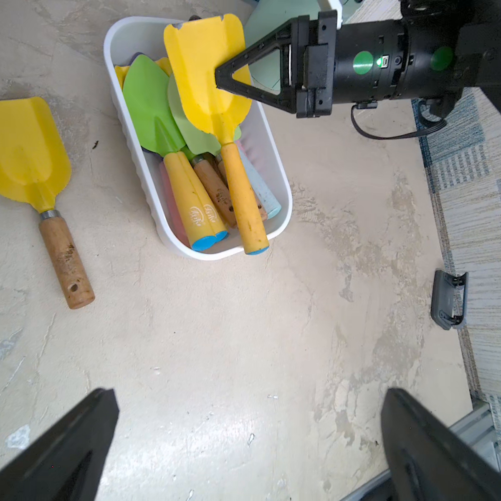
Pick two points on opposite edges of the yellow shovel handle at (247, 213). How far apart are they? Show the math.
Actual size ≈ 10.1 cm
Edge pixels: (228, 143), (258, 253)
Apparent size = √((258 - 228)² + (253 - 143)²) = 114 px
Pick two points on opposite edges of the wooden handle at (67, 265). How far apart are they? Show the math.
Actual size ≈ 8.2 cm
Edge pixels: (49, 217), (83, 306)
Apparent size = √((83 - 49)² + (306 - 217)²) = 95 px
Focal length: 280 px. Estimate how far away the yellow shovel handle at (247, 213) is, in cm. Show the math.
Distance = focal length · actual size / apparent size = 280 · 10.1 / 114 = 24.8 cm
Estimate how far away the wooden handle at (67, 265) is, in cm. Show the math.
Distance = focal length · actual size / apparent size = 280 · 8.2 / 95 = 24.2 cm
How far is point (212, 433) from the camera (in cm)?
30.8
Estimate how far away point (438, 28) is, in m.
0.21
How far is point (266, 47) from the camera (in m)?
0.23
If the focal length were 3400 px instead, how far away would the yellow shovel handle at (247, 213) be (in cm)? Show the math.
Distance = focal length · actual size / apparent size = 3400 · 10.1 / 114 = 301.2 cm
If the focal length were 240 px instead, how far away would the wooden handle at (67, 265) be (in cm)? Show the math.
Distance = focal length · actual size / apparent size = 240 · 8.2 / 95 = 20.7 cm
